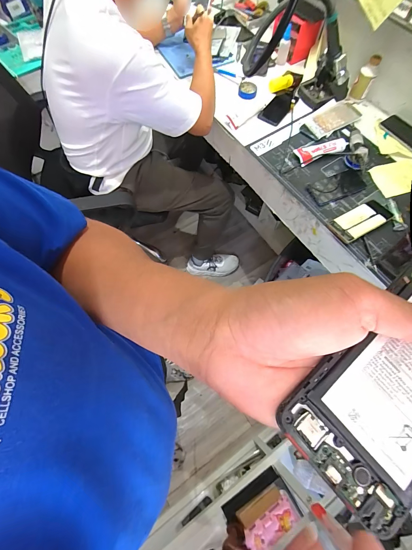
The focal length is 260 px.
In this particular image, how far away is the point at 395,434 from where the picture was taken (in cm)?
13.1

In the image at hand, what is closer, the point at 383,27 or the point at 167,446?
the point at 167,446

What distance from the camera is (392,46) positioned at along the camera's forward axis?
0.701 meters

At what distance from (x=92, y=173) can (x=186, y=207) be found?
0.350 meters

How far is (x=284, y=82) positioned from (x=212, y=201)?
44.5 centimetres

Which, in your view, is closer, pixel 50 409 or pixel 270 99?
pixel 50 409

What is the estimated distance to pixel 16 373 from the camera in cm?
13.5

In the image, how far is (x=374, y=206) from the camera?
2.198ft

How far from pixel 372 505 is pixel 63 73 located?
906 millimetres

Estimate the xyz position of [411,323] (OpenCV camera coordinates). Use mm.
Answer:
(100, 23, 127)

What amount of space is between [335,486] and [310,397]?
1.59 inches

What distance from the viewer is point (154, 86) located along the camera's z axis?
2.109 ft

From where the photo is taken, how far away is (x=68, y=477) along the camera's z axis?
0.519 feet

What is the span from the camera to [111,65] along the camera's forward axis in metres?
0.599

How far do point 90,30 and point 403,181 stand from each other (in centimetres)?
87.9

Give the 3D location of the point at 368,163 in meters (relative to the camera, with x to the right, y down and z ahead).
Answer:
(0.460, -0.316, 0.738)

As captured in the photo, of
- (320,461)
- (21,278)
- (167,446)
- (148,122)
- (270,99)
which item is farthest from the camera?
(270,99)

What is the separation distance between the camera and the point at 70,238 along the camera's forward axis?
246 millimetres

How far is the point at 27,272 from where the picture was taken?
168 mm

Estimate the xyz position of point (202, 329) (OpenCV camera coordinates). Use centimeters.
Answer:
(-0.2, 3.0, 14.5)

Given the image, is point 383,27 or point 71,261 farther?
point 383,27

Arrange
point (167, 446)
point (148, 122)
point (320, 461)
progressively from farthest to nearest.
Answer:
point (148, 122) → point (167, 446) → point (320, 461)

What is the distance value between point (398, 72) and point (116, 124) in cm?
84.3
